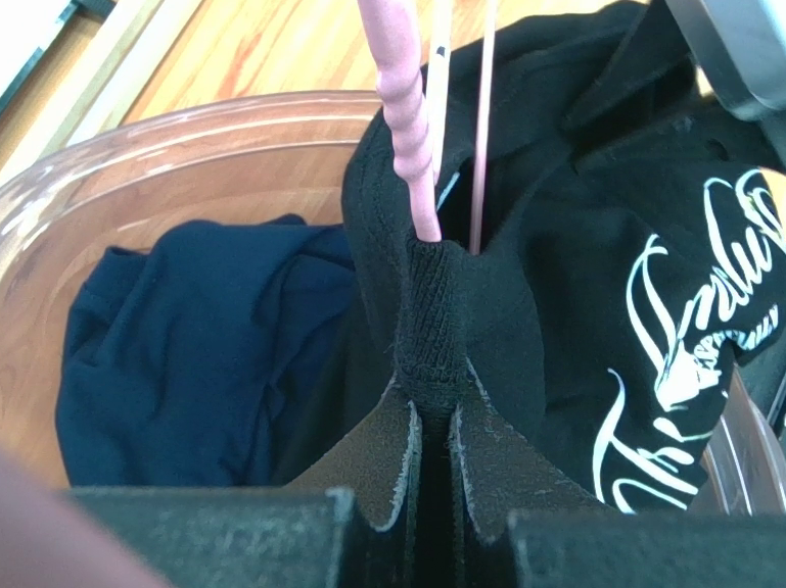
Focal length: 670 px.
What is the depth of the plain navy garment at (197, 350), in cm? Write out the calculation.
Physical size ≈ 13.2 cm
Edges: (63, 350), (333, 350)
Apparent size = 333 - 63 = 270 px
Depth = focal length * physical size / apparent size = 670 * 13.2 / 270 = 32.8 cm
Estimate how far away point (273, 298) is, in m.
0.337
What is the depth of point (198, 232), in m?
0.333
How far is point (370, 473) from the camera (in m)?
0.082
